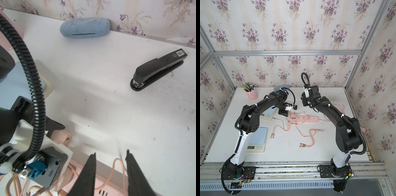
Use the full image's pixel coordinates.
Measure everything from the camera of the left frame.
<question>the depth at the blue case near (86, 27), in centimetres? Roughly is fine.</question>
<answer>Its depth is about 33 cm.</answer>
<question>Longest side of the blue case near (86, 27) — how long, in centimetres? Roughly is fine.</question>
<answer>16 cm.</answer>
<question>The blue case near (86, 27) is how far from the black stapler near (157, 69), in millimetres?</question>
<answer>243 mm or so.</answer>
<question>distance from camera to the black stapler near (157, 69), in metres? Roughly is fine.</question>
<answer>That's 0.24 m.</answer>
